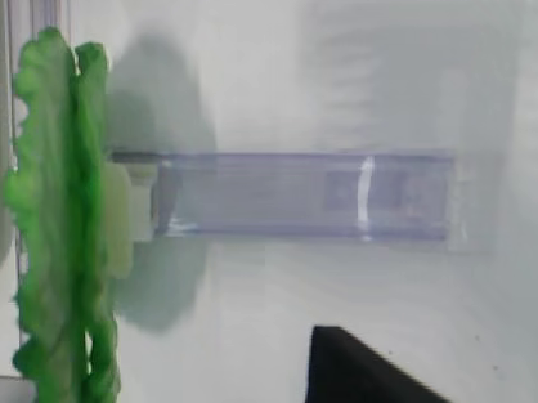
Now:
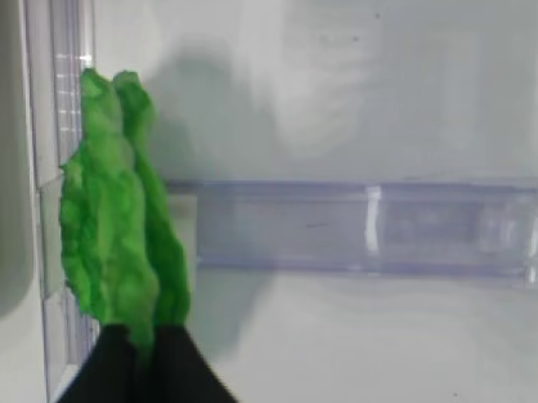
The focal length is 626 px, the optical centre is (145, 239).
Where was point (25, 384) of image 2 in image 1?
[0, 344]
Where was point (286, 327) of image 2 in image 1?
[237, 288]
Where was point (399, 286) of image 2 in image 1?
[337, 249]
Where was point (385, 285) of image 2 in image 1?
[324, 248]
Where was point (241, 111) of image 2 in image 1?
[196, 90]
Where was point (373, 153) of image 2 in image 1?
[311, 128]
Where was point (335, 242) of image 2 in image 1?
[279, 209]
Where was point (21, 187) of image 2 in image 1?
[1, 158]
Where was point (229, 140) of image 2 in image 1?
[186, 117]
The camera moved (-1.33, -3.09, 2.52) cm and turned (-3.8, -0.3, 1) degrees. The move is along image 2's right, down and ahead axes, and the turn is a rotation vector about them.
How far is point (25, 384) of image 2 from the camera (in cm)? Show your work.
Match in image 1: (0, 344)
Lens distortion: small
With the camera's turn undone = (0, 344) rotated by (3.8, 0.3, -1) degrees = (6, 304)
Shift in y = 304 - 384 = -80 px
Pixels from centre = 304 - 239 = 65 px
Depth = (focal length * move down - pixels from centre * move ahead) / shift = (626 * (-3.09) - 65 * 2.52) / (-80) = (-1934.34 - 163.8) / (-80) = -2098.14 / (-80) = 26.2 cm
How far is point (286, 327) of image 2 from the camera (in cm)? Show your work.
Match in image 1: (237, 288)
Lens distortion: small
With the camera's turn undone = (237, 288) rotated by (3.8, 0.3, -1) degrees = (241, 245)
Shift in y = 245 - 327 = -82 px
Pixels from centre = 245 - 239 = 6 px
Depth = (focal length * move down - pixels from centre * move ahead) / shift = (626 * (-3.09) - 6 * 2.52) / (-82) = (-1934.34 - 15.12) / (-82) = -1949.46 / (-82) = 23.8 cm
